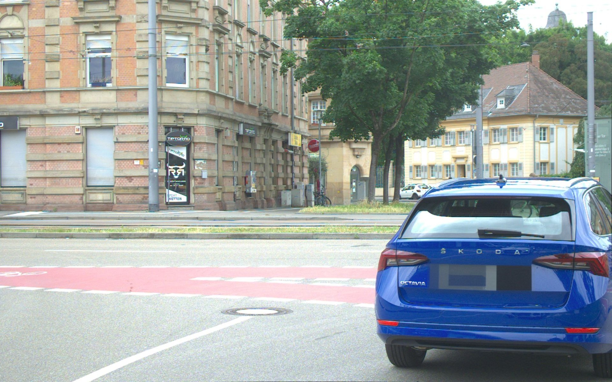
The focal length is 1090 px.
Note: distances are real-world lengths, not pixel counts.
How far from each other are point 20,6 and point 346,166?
35.8 m

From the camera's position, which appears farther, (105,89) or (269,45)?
(269,45)

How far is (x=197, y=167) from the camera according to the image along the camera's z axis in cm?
4407

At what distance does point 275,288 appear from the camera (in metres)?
14.5

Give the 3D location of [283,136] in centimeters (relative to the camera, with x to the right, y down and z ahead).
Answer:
(-107, -267, 5781)

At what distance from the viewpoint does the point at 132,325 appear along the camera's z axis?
11173 mm

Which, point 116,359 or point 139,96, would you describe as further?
point 139,96

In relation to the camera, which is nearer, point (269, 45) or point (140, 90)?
point (140, 90)

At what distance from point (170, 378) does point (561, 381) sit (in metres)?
2.84

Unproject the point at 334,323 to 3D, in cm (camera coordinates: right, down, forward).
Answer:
(31, 137, 1108)

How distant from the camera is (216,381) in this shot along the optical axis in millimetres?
7945

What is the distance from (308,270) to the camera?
55.4 ft

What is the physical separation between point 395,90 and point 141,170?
1085cm

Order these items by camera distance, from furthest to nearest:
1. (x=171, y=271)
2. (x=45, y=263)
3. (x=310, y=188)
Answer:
1. (x=310, y=188)
2. (x=45, y=263)
3. (x=171, y=271)

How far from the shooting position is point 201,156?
144 feet

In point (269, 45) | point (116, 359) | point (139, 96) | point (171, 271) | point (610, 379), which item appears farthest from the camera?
point (269, 45)

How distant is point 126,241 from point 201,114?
19844mm

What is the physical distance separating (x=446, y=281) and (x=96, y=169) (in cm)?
3766

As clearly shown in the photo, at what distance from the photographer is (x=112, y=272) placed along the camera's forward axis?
1735cm

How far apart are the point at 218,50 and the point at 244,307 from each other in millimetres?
33201

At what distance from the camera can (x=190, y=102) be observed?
43.6 m

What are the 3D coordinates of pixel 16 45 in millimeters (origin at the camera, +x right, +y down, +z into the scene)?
(-11706, -5737, 44396)

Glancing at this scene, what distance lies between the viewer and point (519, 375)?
24.0ft
